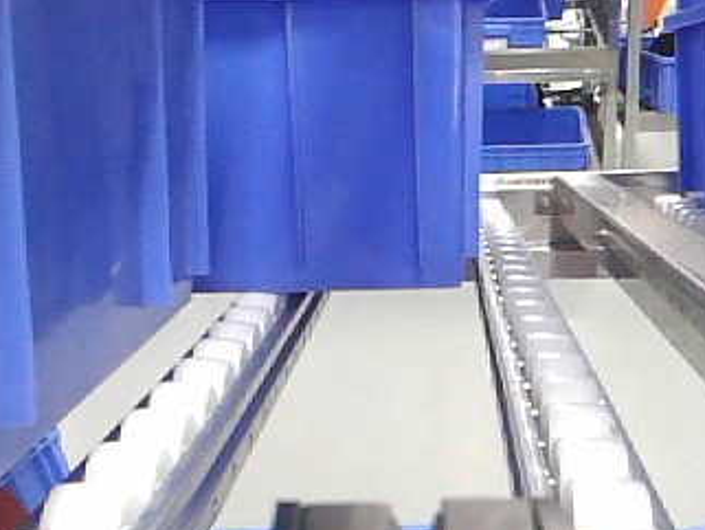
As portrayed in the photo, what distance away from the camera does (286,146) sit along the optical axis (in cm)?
59.8

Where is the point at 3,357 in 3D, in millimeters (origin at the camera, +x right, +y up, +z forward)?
(-88, -23, 280)

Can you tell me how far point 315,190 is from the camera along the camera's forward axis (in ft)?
1.985

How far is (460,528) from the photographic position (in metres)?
0.101

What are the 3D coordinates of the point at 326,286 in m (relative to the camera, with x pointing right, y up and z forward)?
(-0.015, -0.013, 0.617)

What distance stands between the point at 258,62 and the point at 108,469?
0.291 m

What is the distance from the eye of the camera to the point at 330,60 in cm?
58.8

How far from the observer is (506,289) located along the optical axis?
639mm

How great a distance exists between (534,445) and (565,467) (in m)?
0.047

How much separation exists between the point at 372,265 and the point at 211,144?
4.37 inches

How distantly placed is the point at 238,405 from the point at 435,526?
1.263ft

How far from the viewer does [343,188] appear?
0.606 m

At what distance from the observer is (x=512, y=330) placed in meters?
0.560

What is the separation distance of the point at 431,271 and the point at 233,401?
0.183 m

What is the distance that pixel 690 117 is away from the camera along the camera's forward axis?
888mm

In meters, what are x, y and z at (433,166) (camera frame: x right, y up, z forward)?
(0.046, 0.055, 0.607)

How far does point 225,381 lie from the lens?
481mm

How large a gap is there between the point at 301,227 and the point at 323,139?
50mm
